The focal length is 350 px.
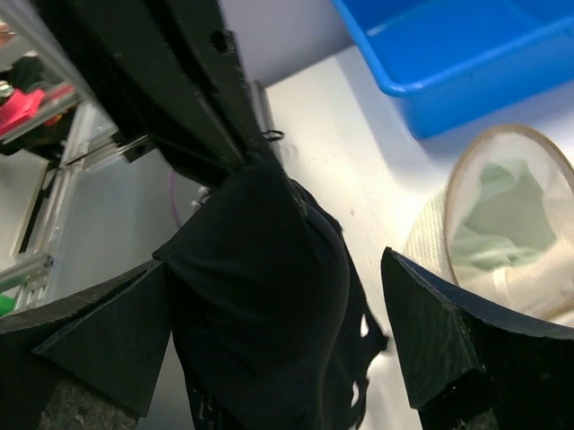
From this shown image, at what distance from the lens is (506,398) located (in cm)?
6.3

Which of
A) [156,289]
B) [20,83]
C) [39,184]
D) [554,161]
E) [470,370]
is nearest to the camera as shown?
[470,370]

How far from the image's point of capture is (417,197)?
48.0 cm

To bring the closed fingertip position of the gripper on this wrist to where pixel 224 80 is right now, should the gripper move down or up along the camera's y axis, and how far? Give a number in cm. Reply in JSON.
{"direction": "up", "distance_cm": 7.3}

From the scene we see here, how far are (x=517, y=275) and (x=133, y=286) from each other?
32.7 cm

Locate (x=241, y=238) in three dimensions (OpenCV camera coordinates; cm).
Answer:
(-2.0, 1.0, 13.6)

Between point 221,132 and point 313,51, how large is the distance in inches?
27.12

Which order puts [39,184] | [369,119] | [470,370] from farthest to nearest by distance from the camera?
[39,184] > [369,119] > [470,370]

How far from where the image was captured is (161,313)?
0.406 ft

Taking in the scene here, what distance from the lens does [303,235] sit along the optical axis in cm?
14.4

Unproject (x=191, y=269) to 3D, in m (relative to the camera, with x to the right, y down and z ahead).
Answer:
(-0.037, 0.020, 0.128)

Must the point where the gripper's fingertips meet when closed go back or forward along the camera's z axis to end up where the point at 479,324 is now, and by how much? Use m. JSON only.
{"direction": "back", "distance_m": 0.077}

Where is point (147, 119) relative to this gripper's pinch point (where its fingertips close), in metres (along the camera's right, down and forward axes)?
(-0.063, -0.062, 0.014)

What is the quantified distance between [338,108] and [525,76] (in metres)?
0.29

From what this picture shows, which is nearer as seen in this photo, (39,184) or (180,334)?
(180,334)

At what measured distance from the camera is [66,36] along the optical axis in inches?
5.07

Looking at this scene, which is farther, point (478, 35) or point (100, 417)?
point (478, 35)

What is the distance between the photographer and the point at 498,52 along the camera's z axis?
15.48 inches

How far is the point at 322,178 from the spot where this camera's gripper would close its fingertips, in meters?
0.42

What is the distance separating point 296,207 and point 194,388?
3.19 inches

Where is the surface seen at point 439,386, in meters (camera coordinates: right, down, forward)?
(0.037, 0.045, 0.090)

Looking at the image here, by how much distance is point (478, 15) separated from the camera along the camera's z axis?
622 millimetres

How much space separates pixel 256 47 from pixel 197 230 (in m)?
0.69

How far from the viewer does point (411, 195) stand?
48.5 centimetres

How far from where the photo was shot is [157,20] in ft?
0.42

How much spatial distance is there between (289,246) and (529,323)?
8.7 centimetres

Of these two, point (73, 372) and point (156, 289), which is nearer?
point (73, 372)
